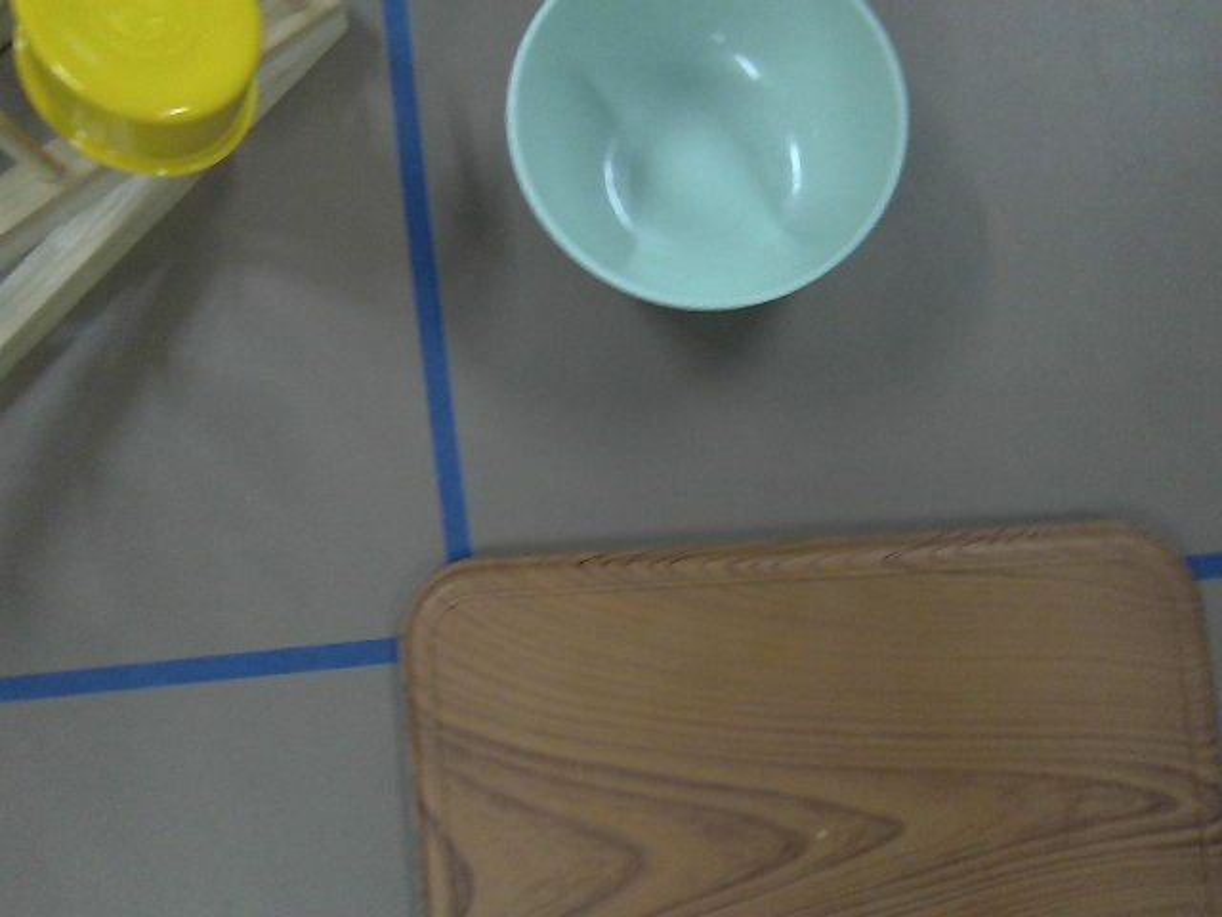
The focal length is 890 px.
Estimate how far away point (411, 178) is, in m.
0.356
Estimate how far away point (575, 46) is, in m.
0.317
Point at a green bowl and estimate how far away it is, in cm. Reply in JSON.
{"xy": [707, 148], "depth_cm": 34.7}
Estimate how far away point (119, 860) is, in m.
0.338
